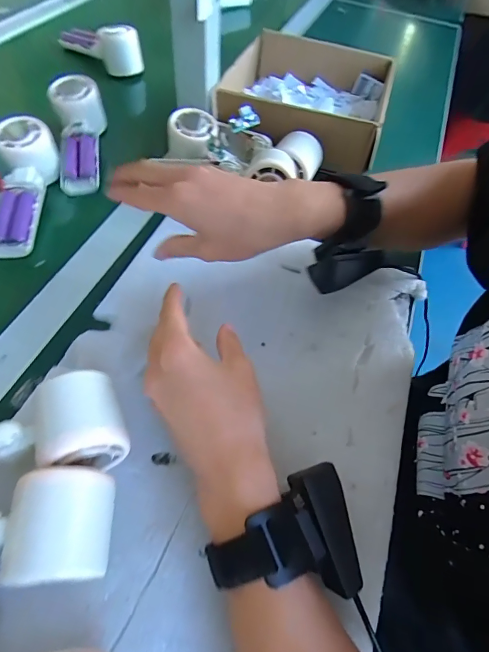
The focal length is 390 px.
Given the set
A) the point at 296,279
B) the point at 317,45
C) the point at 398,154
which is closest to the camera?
the point at 296,279

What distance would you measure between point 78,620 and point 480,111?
4.889 feet

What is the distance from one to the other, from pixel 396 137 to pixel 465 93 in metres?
0.204

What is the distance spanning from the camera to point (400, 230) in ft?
1.155

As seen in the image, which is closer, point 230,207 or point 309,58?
point 230,207

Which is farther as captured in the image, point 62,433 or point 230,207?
point 230,207

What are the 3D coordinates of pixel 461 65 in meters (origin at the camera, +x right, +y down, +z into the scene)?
(0.583, -0.699, 1.046)

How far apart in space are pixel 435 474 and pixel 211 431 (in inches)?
9.14

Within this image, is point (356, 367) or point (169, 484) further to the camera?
point (356, 367)

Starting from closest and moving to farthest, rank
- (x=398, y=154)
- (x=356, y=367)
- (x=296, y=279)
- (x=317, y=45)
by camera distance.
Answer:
(x=356, y=367) < (x=296, y=279) < (x=317, y=45) < (x=398, y=154)

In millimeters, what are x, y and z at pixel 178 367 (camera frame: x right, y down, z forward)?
(-41, 26, 245)

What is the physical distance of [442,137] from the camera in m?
1.208

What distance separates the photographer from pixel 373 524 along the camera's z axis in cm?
26.9

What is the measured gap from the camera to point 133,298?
354mm

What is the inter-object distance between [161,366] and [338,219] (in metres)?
0.173

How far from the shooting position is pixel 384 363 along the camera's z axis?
0.340m

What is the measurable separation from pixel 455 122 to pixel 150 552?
140.0 cm

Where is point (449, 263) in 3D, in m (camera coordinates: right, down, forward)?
(0.265, -0.080, 0.502)

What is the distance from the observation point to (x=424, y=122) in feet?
3.773

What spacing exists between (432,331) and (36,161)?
55.0 cm

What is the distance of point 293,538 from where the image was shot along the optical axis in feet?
0.681

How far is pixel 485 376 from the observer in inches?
10.25

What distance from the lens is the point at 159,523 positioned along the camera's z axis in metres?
0.260
